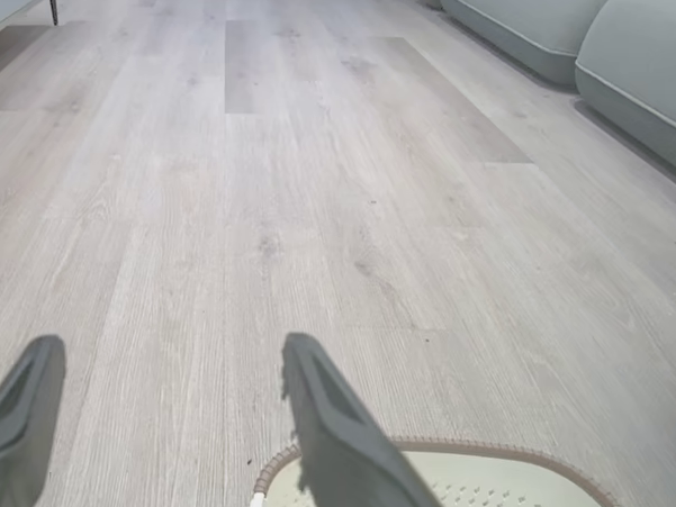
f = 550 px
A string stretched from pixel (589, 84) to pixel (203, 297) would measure one hundred forty centimetres.
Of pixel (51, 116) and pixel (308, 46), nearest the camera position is pixel (51, 116).
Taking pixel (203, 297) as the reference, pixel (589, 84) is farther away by ninety centimetres.
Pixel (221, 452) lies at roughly sixty-six centimetres from the camera.
